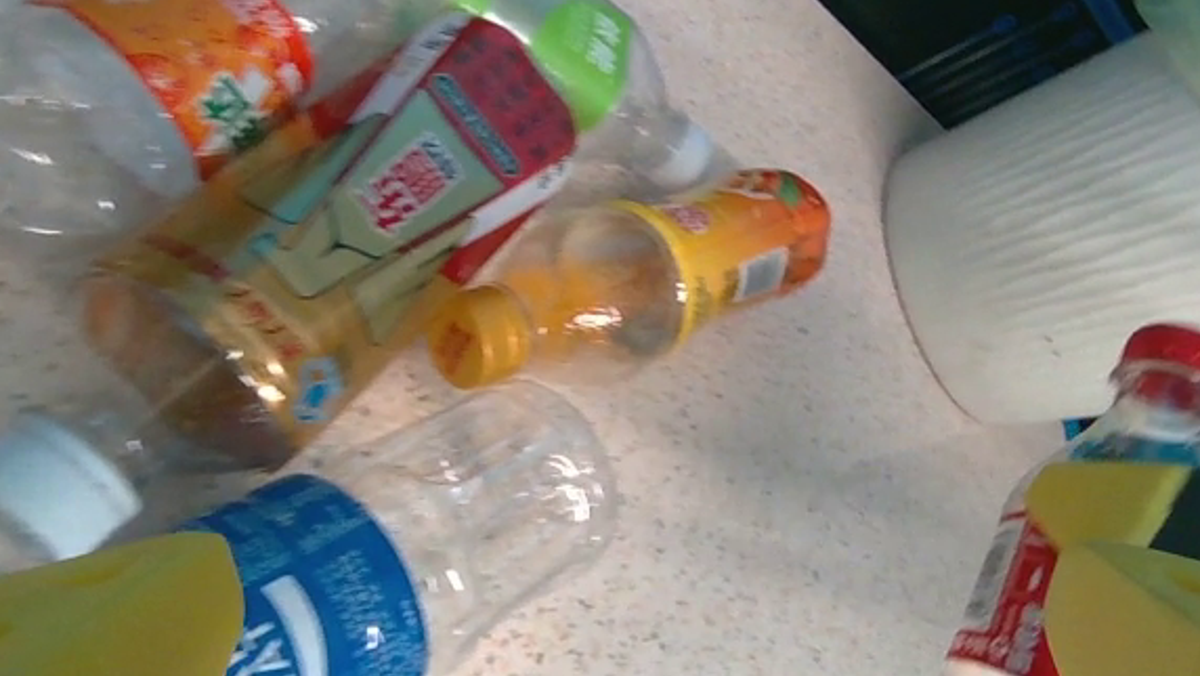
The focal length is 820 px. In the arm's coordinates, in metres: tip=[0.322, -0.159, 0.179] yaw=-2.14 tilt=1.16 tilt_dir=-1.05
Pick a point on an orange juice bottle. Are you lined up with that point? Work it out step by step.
Orange juice bottle: pixel (613, 282)
Where the gripper would land, going straight down: (256, 621)
Offset right in the image ~ 0.102 m
Offset up in the image ~ 0.115 m
Image right, in the arm's axes = (cos(yaw), sin(yaw)) = (cos(-2.14), sin(-2.14)) = (-0.539, -0.842)
Image up, in the arm's axes = (-sin(yaw), cos(yaw)) = (0.842, -0.539)
Move = offset right * image right + offset up * image up = 0.102 * (-0.539, -0.842) + 0.115 * (0.842, -0.539) = (0.042, -0.148) m
Goal = tip + move = (0.322, -0.159) + (0.042, -0.148) = (0.364, -0.307) m
Distance to move = sqrt(0.042**2 + (-0.148)**2) = 0.154 m
Lined up (within 0.02 m)? 0.154 >= 0.02, so no
